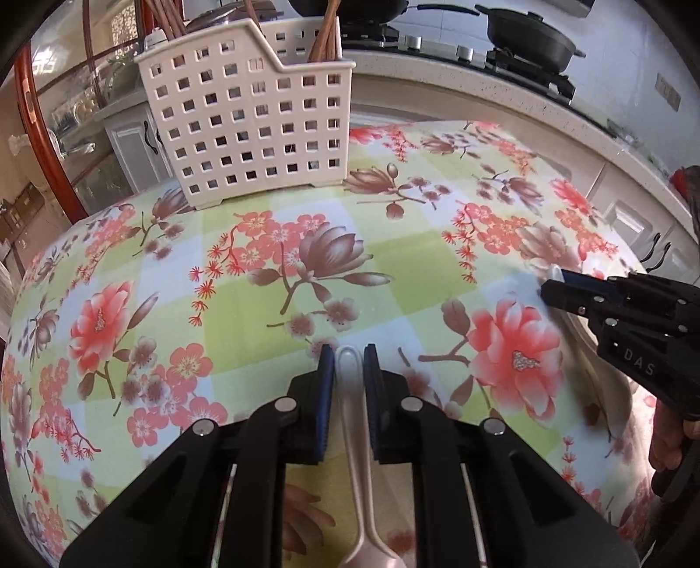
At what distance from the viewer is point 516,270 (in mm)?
171

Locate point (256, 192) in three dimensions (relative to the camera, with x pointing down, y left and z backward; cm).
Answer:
(-8.2, 8.0, -21.3)

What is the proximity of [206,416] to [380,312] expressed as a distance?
111mm

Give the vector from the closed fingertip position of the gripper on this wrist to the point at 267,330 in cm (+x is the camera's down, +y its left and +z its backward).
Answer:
(-1.2, 4.4, -1.1)

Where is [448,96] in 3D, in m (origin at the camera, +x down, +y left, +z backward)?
(-0.309, -0.160, -0.333)

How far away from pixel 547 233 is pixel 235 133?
0.907ft

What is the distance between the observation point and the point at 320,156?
0.19 meters

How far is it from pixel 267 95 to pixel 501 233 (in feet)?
0.68

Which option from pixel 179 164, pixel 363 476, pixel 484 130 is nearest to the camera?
pixel 363 476

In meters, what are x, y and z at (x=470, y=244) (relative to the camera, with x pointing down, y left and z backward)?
(-0.032, -0.090, -0.184)

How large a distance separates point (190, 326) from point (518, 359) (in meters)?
0.20

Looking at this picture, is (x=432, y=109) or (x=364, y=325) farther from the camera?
(x=432, y=109)

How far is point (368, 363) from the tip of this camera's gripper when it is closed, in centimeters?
2.7

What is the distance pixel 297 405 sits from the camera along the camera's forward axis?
79 millimetres

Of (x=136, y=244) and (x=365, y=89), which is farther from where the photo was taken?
(x=365, y=89)

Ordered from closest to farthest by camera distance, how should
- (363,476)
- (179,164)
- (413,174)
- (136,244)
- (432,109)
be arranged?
(363,476) < (179,164) < (136,244) < (413,174) < (432,109)

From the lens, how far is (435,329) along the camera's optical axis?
145mm

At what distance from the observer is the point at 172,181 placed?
0.24 metres

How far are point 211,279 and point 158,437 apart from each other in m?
0.10

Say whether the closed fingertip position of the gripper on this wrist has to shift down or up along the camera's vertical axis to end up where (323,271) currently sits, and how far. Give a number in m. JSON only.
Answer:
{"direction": "up", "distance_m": 0.045}

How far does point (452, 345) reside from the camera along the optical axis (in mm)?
138

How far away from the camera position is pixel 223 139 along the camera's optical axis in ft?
0.52

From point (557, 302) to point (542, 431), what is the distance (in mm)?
85

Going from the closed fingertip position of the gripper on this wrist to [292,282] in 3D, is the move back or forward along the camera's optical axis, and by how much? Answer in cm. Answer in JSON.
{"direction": "forward", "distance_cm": 3.0}

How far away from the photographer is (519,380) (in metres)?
0.12

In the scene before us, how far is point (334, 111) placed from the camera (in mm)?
161

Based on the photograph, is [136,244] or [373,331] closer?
[373,331]
